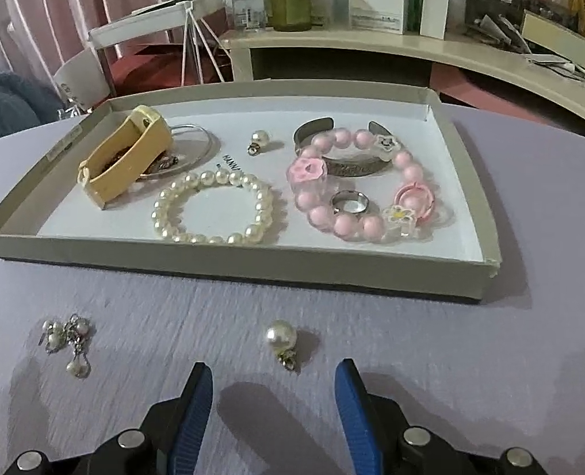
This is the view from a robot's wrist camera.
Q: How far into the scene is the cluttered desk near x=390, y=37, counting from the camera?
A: 567 mm
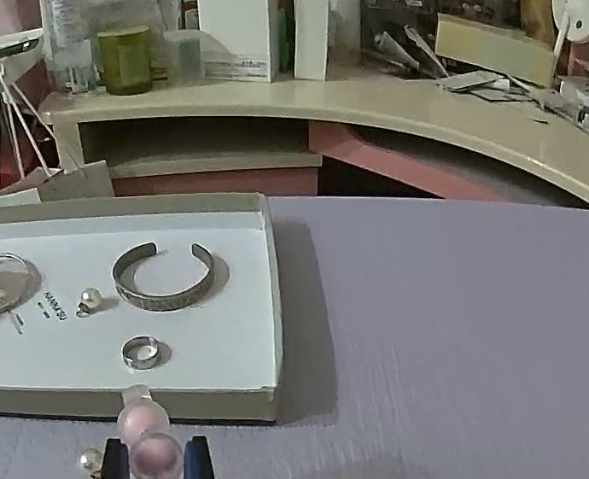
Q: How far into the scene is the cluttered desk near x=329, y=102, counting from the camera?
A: 723 mm
